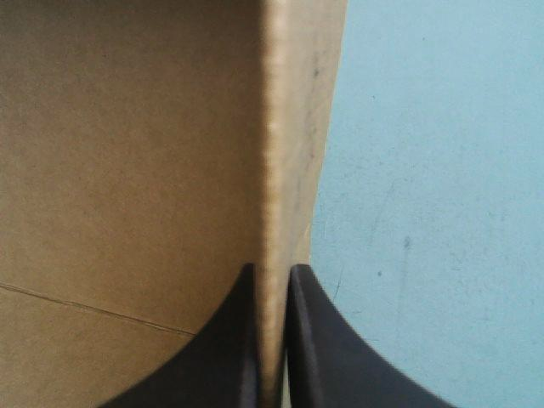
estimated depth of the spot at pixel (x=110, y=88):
17.5 centimeters.
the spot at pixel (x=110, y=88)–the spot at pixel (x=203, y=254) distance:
8.1 centimeters.
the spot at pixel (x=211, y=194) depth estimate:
18.1 centimeters.
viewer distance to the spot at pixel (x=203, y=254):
18.9 centimeters.
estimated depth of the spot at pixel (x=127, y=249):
19.5 centimeters.
